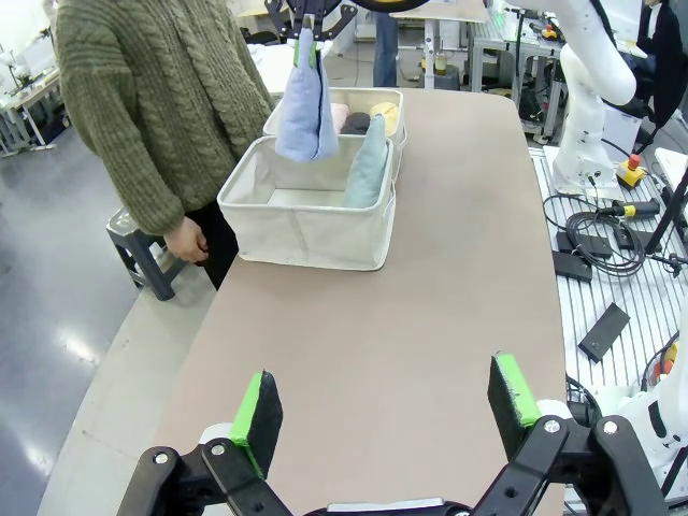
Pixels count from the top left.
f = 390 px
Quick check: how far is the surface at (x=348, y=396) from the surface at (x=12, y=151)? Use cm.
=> Measured in 3D, the distance from the surface at (x=348, y=396) to the surface at (x=12, y=151) is 575.8 cm.
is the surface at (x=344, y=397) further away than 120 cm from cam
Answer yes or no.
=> No.
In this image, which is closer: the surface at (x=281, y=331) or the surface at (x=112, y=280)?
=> Of the surface at (x=281, y=331) and the surface at (x=112, y=280), the shallower in depth is the surface at (x=281, y=331).
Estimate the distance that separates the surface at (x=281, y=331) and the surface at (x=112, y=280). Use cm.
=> A string stretched from the surface at (x=281, y=331) to the surface at (x=112, y=280) would measure 184.5 cm.
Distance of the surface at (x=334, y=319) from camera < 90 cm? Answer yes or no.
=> Yes.
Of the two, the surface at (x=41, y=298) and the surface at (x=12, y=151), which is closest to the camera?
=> Looking at the surface at (x=41, y=298) and the surface at (x=12, y=151), the camera sits closer to the surface at (x=41, y=298).
